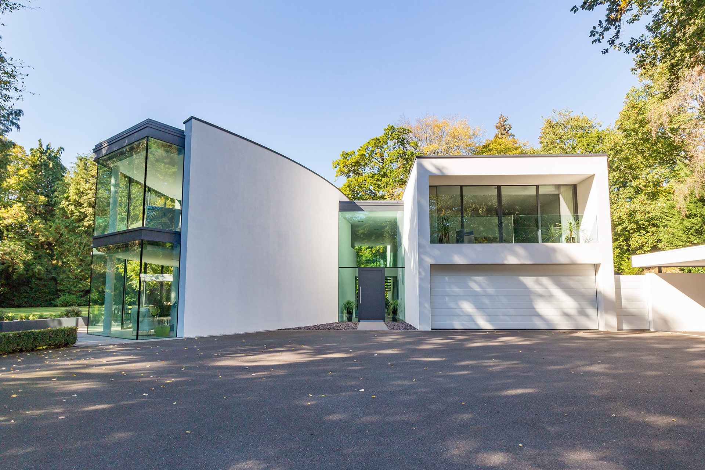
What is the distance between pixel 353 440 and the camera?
3.23 meters

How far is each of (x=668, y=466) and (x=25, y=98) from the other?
1544 cm

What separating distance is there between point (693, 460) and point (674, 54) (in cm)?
723

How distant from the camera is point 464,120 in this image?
25578mm

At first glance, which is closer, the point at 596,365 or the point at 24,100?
the point at 596,365

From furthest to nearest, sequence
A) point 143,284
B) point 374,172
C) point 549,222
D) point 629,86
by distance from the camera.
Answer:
point 374,172 → point 629,86 → point 549,222 → point 143,284

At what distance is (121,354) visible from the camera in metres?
7.78

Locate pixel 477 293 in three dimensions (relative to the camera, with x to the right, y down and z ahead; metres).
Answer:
(3.84, 1.79, 11.95)

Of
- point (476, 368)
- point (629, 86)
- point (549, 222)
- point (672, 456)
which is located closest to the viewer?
point (672, 456)

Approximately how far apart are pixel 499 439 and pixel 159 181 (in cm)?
1046

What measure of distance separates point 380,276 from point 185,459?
13798mm

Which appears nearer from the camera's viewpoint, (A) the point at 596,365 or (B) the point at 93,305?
(A) the point at 596,365

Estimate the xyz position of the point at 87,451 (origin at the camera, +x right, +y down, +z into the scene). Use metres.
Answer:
(-2.02, 1.66, 2.98)

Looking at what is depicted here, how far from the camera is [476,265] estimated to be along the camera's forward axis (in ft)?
39.6

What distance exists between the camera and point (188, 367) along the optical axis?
634 centimetres

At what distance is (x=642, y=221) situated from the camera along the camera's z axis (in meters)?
19.8

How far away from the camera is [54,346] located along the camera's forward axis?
8.90 metres

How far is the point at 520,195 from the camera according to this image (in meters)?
13.0

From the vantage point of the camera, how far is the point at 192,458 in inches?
112

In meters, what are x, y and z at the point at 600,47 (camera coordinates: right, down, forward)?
(4.50, -3.39, 7.06)

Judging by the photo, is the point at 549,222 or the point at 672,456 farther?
the point at 549,222

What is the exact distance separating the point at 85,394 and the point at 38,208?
27.7m

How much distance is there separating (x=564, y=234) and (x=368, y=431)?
11.0 metres
